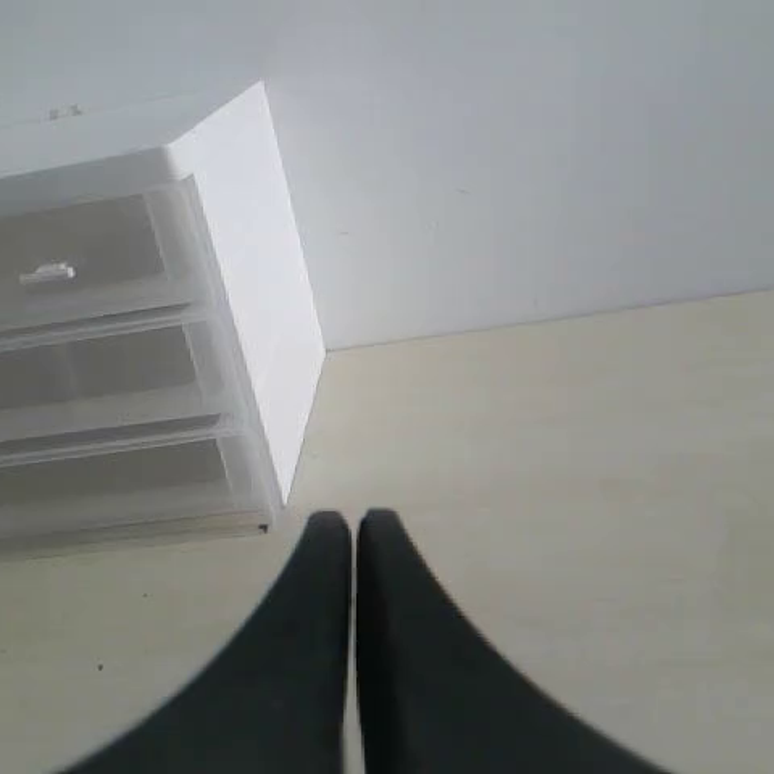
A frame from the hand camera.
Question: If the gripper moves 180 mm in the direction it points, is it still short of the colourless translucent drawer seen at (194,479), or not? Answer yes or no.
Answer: yes

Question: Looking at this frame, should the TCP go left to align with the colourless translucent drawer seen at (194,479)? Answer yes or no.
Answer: yes

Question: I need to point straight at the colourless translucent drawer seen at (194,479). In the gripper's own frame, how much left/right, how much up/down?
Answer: left 98 mm, down 174 mm

